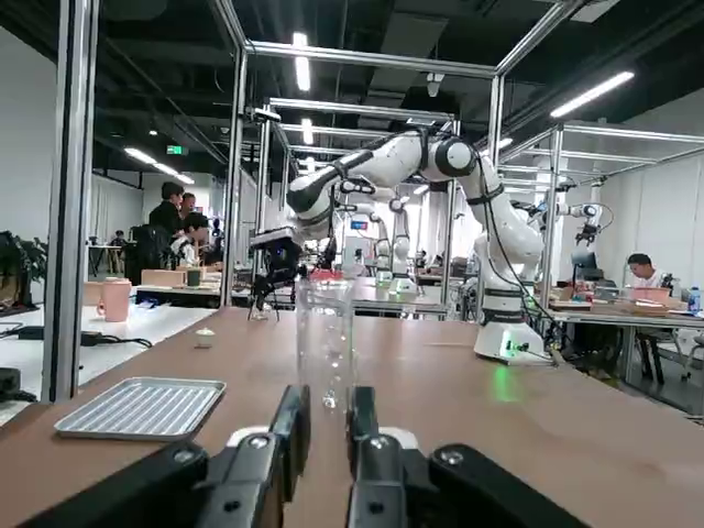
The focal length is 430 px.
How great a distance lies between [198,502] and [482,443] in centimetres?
67.6

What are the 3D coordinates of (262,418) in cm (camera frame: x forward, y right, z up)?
(71.2, -15.3, -24.8)

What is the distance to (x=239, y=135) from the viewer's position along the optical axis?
193.5 centimetres

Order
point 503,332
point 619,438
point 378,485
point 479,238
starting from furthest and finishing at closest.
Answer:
1. point 479,238
2. point 503,332
3. point 619,438
4. point 378,485

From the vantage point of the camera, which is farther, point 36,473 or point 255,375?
point 255,375

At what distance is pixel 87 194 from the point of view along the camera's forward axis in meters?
0.732

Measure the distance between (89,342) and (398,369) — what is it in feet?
2.696

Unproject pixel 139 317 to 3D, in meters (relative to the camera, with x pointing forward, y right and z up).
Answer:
(1.575, -0.796, -0.176)

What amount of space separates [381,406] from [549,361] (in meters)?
0.679

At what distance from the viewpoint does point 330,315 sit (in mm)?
135

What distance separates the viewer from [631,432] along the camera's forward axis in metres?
0.757

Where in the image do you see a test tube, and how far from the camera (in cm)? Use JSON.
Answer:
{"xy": [325, 342], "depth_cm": 13.5}

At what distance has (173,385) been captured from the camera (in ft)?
2.723

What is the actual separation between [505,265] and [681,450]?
2.145ft

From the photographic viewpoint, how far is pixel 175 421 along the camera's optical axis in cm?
66.3

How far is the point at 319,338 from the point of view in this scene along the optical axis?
0.444 ft

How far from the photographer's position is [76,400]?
28.62 inches

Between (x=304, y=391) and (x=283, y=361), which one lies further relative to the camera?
(x=283, y=361)
